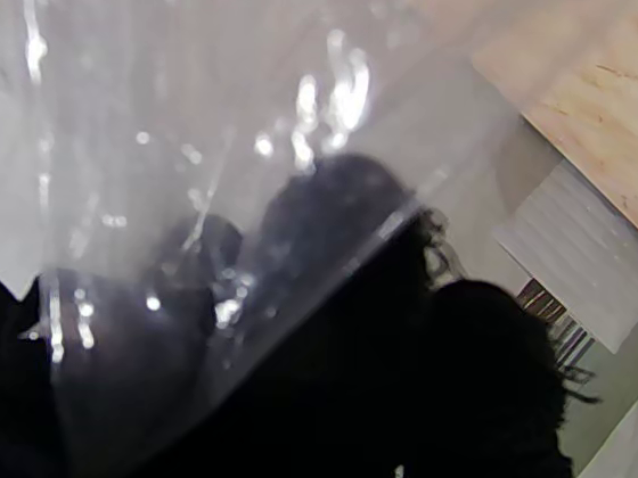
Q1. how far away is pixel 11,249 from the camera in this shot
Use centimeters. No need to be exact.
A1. About 42 cm.

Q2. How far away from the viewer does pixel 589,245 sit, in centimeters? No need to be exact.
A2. About 61 cm.

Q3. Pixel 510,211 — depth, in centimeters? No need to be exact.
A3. About 58 cm.

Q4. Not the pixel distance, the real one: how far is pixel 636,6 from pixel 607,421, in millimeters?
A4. About 418 mm.

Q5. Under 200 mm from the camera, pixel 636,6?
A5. No.

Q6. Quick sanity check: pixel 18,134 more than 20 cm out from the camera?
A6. Yes.

